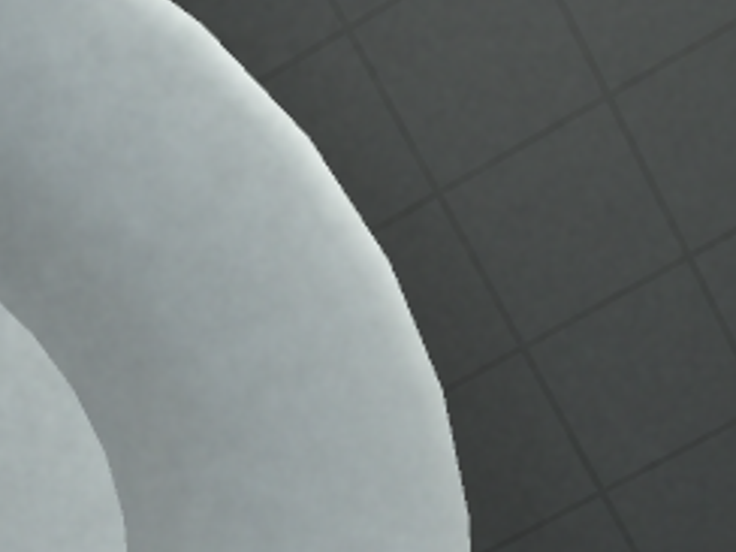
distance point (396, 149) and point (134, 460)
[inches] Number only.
1.6
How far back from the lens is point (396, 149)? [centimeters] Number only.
12.1
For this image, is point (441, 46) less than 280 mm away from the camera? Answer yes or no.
Yes
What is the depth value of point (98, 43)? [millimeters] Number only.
99
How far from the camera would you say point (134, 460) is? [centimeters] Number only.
11.8
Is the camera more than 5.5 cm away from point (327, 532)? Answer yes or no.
Yes
